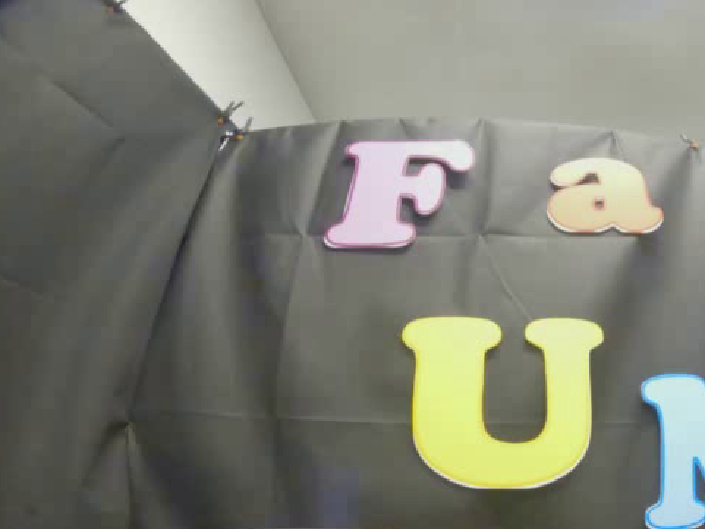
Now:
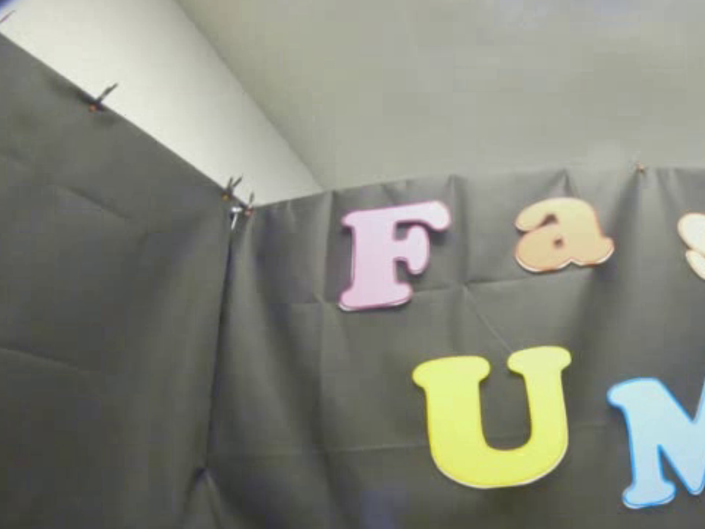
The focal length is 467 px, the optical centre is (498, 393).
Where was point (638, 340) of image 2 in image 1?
[679, 329]
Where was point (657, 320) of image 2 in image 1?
[702, 309]
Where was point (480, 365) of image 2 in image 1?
[489, 331]
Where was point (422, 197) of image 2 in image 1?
[445, 135]
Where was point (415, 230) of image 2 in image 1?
[430, 168]
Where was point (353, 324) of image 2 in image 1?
[338, 265]
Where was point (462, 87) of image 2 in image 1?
[499, 52]
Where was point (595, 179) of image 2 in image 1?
[643, 147]
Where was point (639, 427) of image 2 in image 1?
[674, 431]
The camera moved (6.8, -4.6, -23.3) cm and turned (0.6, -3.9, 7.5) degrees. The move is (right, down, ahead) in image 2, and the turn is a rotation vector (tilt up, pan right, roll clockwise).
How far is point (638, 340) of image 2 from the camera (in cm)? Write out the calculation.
Match in image 1: (679, 329)
Lens distortion: too large to triangulate
Estimated depth: about 108.9 cm
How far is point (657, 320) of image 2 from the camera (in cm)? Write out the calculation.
Match in image 1: (702, 309)
Lens distortion: too large to triangulate
Estimated depth: about 110.0 cm
